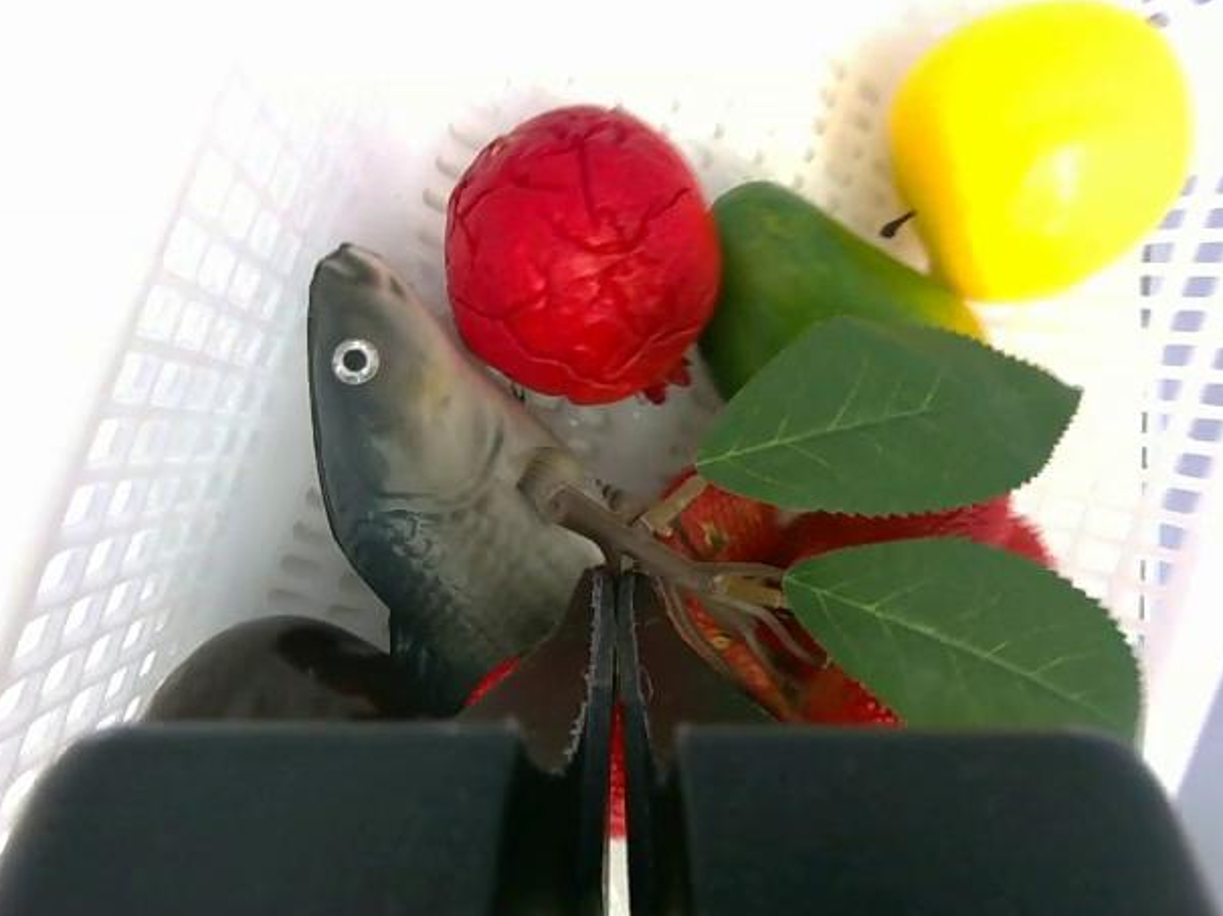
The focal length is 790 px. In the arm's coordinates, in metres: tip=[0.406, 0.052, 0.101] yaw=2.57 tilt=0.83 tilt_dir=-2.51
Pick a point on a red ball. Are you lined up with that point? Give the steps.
Red ball: at (573, 245)
Where the gripper would land if lowered vertically: (548, 550)
Gap right in the picture: about -0.001 m
Gap up in the picture: about 0.067 m
Picture right, in the arm's axes = (cos(yaw), sin(yaw)) = (cos(2.57), sin(2.57)) = (-0.841, 0.541)
Picture up, in the arm's axes = (-sin(yaw), cos(yaw)) = (-0.541, -0.841)
Move = gap right * picture right + gap up * picture up = -0.001 * (-0.841, 0.541) + 0.067 * (-0.541, -0.841) = (-0.035, -0.057) m
Target = tip + move = (0.406, 0.052) + (-0.035, -0.057) = (0.371, -0.005) m
Distance to move = sqrt((-0.035)^2 + (-0.057)^2) = 0.067 m
Lined up (within 0.02 m)? 0.067 >= 0.02, so no
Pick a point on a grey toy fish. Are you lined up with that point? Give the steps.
Grey toy fish: at (425, 502)
Where the gripper would land if lowered vertically: (548, 550)
Gap right in the picture: about -0.028 m
Gap up in the picture: about 0.013 m
Picture right, in the arm's axes = (cos(yaw), sin(yaw)) = (cos(2.57), sin(2.57)) = (-0.841, 0.541)
Picture up, in the arm's axes = (-sin(yaw), cos(yaw)) = (-0.541, -0.841)
Move = gap right * picture right + gap up * picture up = -0.028 * (-0.841, 0.541) + 0.013 * (-0.541, -0.841) = (0.017, -0.026) m
Target = tip + move = (0.406, 0.052) + (0.017, -0.026) = (0.423, 0.026) m
Distance to move = sqrt(0.017^2 + (-0.026)^2) = 0.031 m
Lined up (within 0.02 m)? 0.031 >= 0.02, so no
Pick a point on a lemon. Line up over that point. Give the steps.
Lemon: at (1042, 136)
Where the gripper would land if lowered vertically: (548, 550)
Gap right in the picture: about 0.121 m
Gap up in the picture: about 0.102 m
Picture right, in the arm's axes = (cos(yaw), sin(yaw)) = (cos(2.57), sin(2.57)) = (-0.841, 0.541)
Picture up, in the arm's axes = (-sin(yaw), cos(yaw)) = (-0.541, -0.841)
Move = gap right * picture right + gap up * picture up = 0.121 * (-0.841, 0.541) + 0.102 * (-0.541, -0.841) = (-0.157, -0.020) m
Target = tip + move = (0.406, 0.052) + (-0.157, -0.020) = (0.249, 0.032) m
Distance to move = sqrt((-0.157)^2 + (-0.020)^2) = 0.158 m
Already lined up (within 0.02 m)? 0.158 >= 0.02, so no
